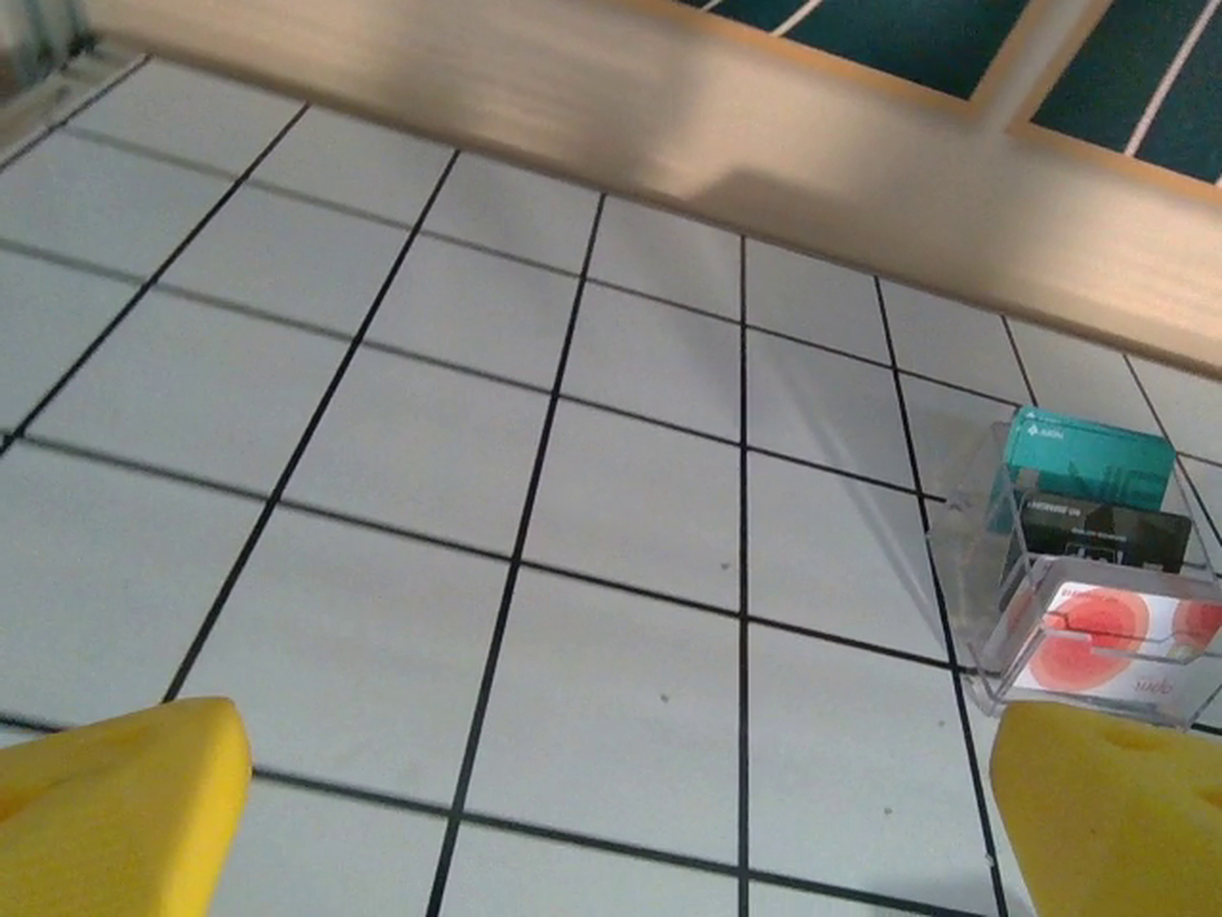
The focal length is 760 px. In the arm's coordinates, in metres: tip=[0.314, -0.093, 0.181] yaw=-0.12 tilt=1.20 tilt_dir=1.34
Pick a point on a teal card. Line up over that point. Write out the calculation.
Teal card: at (1089, 461)
Spot straight below the gripper: below the image
Offset right in the image ≈ 0.259 m
Offset up in the image ≈ 0.195 m
Image right, in the arm's axes = (cos(yaw), sin(yaw)) = (cos(-0.12), sin(-0.12)) = (0.993, -0.120)
Image up, in the arm's axes = (-sin(yaw), cos(yaw)) = (0.120, 0.993)
Move = offset right × image right + offset up × image up = 0.259 × (0.993, -0.120) + 0.195 × (0.120, 0.993) = (0.281, 0.163) m
New position = tip + move = (0.314, -0.093) + (0.281, 0.163) = (0.595, 0.070) m
Distance to move = √(0.281² + 0.163²) = 0.325 m
Lined up before moving (within 0.02 m)? 0.325 ≥ 0.02, so no
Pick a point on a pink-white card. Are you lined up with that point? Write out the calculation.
Pink-white card: at (1108, 640)
Spot straight below the gripper: below the image
Offset right in the image ≈ 0.257 m
Offset up in the image ≈ 0.118 m
Image right, in the arm's axes = (cos(yaw), sin(yaw)) = (cos(-0.12), sin(-0.12)) = (0.993, -0.120)
Image up, in the arm's axes = (-sin(yaw), cos(yaw)) = (0.120, 0.993)
Move = offset right × image right + offset up × image up = 0.257 × (0.993, -0.120) + 0.118 × (0.120, 0.993) = (0.269, 0.086) m
New position = tip + move = (0.314, -0.093) + (0.269, 0.086) = (0.583, -0.007) m
Distance to move = √(0.269² + 0.086²) = 0.282 m
Lined up (within 0.02 m)? 0.282 ≥ 0.02, so no
